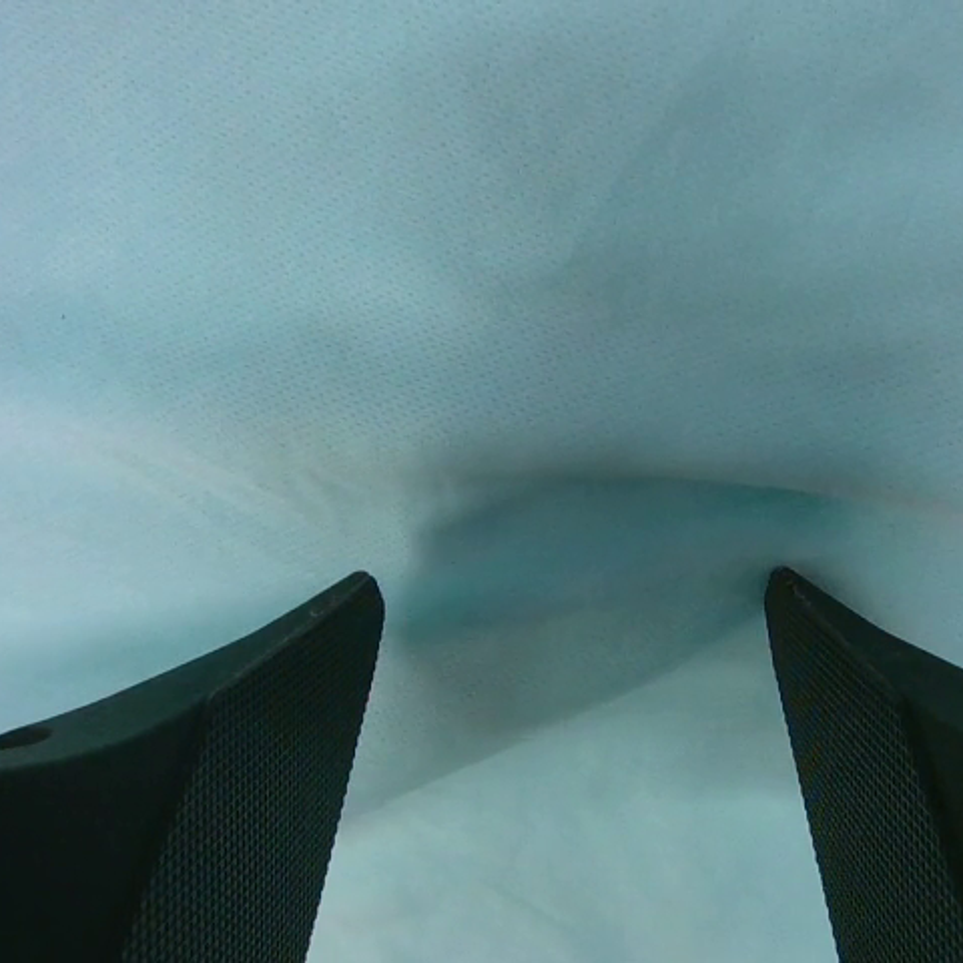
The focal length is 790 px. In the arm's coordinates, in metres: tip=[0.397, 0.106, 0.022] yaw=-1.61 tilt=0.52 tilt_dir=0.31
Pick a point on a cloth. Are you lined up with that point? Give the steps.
Cloth: at (566, 319)
Going straight down, the gripper lands at: (579, 567)
Gap right in the picture ≈ -0.001 m
Gap up in the picture ≈ 0.049 m
Picture right, in the arm's axes = (cos(yaw), sin(yaw)) = (cos(-1.61), sin(-1.61)) = (-0.039, -0.999)
Picture up, in the arm's axes = (-sin(yaw), cos(yaw)) = (0.999, -0.039)
Move = gap right × picture right + gap up × picture up = -0.001 × (-0.039, -0.999) + 0.049 × (0.999, -0.039) = (0.049, -0.001) m
Target = tip + move = (0.397, 0.106) + (0.049, -0.001) = (0.446, 0.105) m
Length of the move = √(0.049² + (-0.001)²) = 0.049 m
Lined up (within 0.02 m)? 0.049 ≥ 0.02, so no
